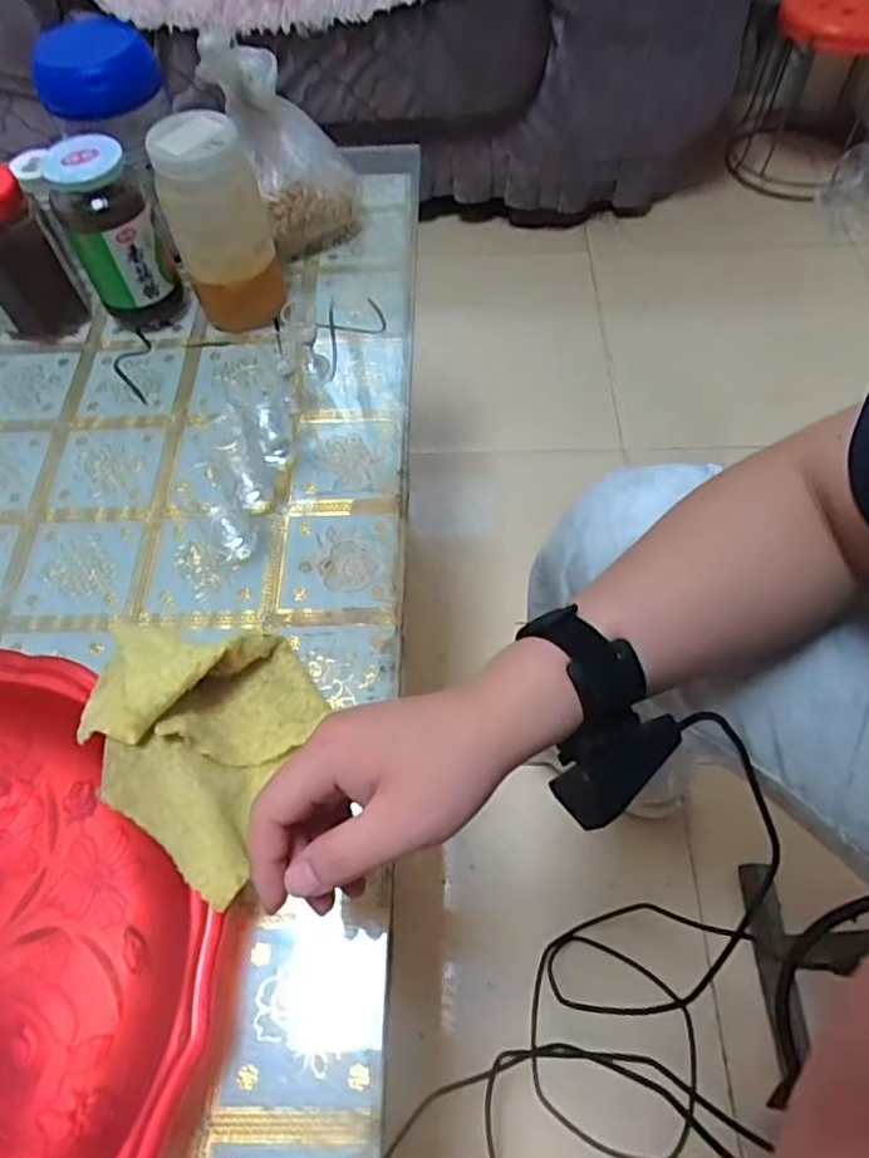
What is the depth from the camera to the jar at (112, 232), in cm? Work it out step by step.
Edge pixels: (66, 139), (161, 328)
True size across the view ~ 19.1 cm
Size in pixels = sqrt((161 - 66)**2 + (328 - 139)**2) = 212 px
Focal length ~ 700 px
Depth = focal length * true size / size in pixels = 700 * 19.1 / 212 = 63.1 cm
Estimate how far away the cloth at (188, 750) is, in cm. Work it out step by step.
Edge pixels: (287, 640), (177, 868)
True size across the view ~ 15.7 cm
Size in pixels = sqrt((287 - 177)**2 + (868 - 640)**2) = 253 px
Depth = focal length * true size / size in pixels = 700 * 15.7 / 253 = 43.4 cm
